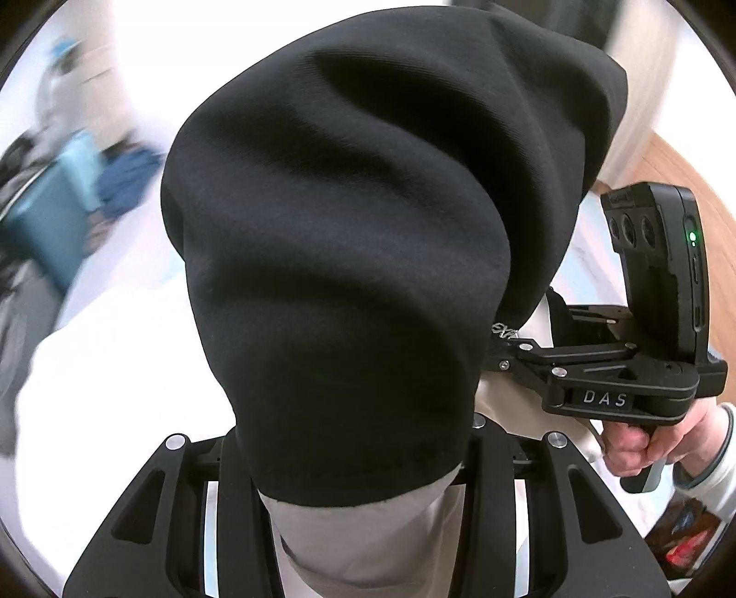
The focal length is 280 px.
[request] 3 centimetres — is the spot at <261, 384> closer than that to the camera?
[reply] No.
[request] 32 centimetres — is the spot at <581, 230> closer than that to the camera?
[reply] No.
[request] 10 centimetres — is the spot at <194, 457> closer than that to the camera?
[reply] Yes.
